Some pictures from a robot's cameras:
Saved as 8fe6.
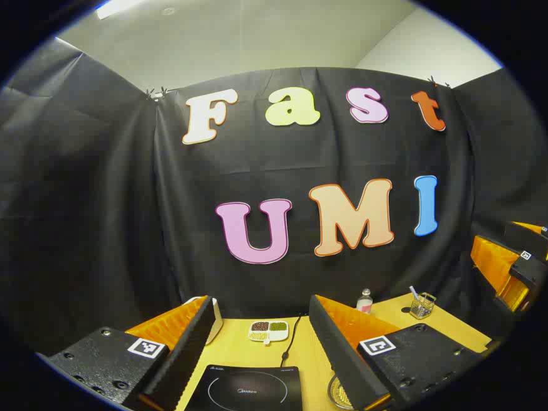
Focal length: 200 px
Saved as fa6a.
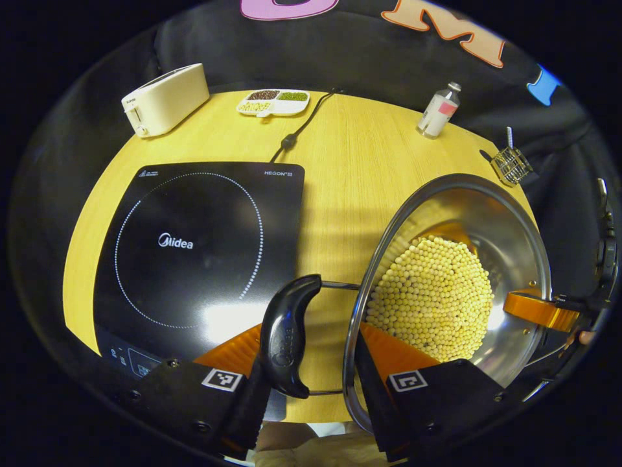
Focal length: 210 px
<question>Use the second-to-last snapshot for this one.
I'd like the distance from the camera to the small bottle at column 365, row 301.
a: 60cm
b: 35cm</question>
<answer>a</answer>
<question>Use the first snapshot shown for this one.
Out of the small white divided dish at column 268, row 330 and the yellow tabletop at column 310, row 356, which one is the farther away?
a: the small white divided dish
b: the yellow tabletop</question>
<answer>a</answer>
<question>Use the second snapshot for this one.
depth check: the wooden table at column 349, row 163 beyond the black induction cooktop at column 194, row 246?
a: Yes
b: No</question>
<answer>a</answer>
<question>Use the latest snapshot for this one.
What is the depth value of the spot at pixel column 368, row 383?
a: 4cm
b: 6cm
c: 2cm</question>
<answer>b</answer>
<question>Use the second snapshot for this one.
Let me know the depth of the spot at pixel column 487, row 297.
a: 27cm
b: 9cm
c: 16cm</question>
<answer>c</answer>
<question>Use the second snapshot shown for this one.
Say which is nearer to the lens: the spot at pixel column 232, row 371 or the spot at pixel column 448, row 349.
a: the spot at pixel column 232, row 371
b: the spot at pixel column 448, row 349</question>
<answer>a</answer>
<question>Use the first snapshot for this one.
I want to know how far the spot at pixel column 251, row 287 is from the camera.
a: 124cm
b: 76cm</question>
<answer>b</answer>
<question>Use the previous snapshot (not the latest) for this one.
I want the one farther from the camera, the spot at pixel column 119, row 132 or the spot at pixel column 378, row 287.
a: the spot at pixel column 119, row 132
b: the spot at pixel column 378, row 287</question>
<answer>b</answer>
